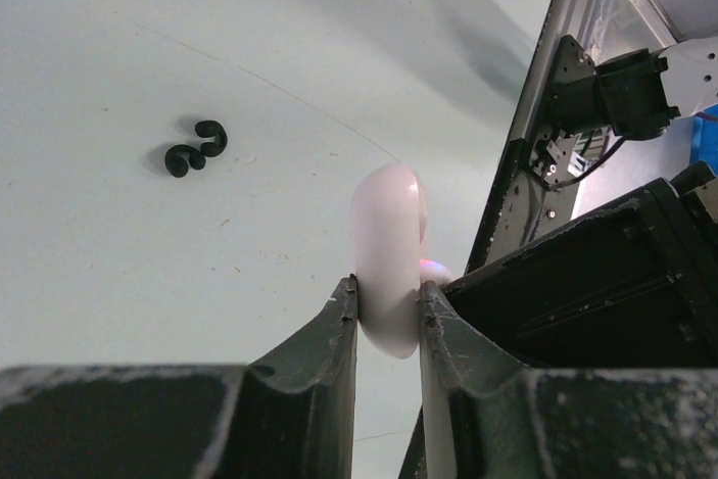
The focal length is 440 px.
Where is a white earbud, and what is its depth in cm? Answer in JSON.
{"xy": [387, 210], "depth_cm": 13.8}
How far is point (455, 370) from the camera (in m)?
0.077
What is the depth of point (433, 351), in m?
0.095
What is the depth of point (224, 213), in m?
0.336
